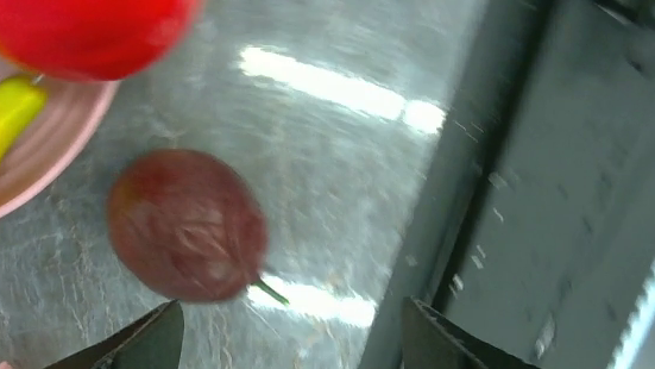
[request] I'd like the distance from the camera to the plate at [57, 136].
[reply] 17.2cm
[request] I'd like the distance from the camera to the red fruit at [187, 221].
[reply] 15.8cm
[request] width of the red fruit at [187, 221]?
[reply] 5.7cm
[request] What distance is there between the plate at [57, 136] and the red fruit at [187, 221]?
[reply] 6.3cm
